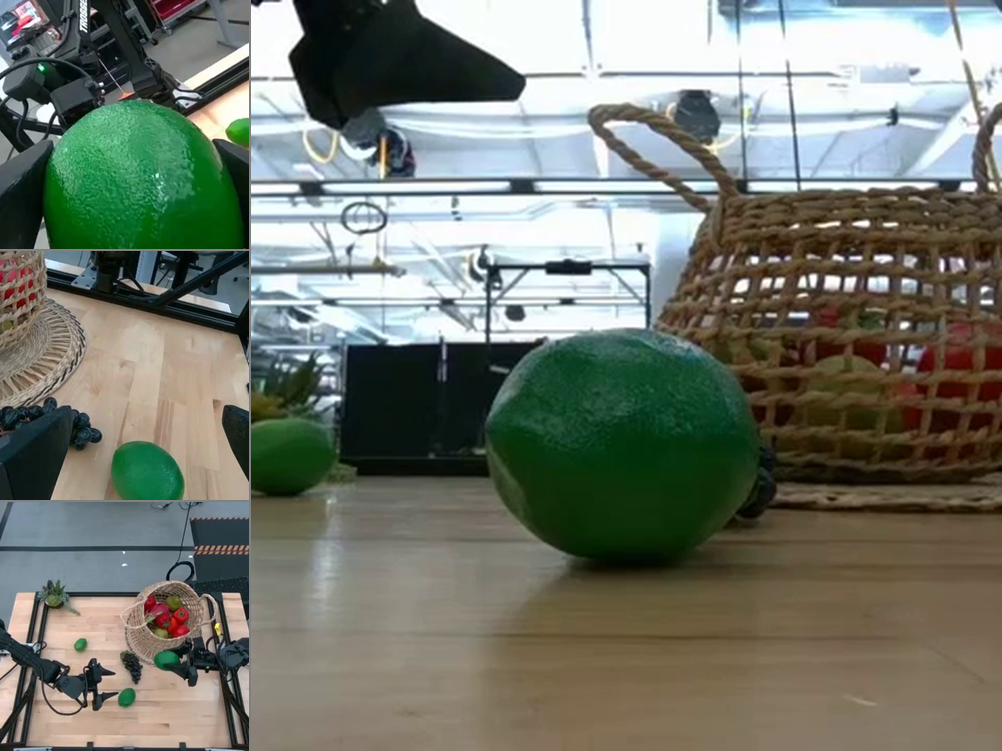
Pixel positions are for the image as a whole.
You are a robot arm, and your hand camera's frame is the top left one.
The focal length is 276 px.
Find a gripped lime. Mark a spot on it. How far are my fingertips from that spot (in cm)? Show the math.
Where the fingertips would meet: at (130, 150), depth ≈ 10.9 cm
Gripped lime: at (141, 180), depth ≈ 7.0 cm
Forward = object depth − fingertip depth = 7.0 − 10.9 = -3.9 cm
Right of the fingertips ≈ -0.1 cm
Down from the fingertips ≈ 0.1 cm
Straight-line distance = √(forward² + right² + down²) = √((-3.9)² + (-0.1)² + 0.1²) = 3.9 cm
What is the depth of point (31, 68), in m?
0.351
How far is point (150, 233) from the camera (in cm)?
6.6
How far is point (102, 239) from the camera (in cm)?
6.8
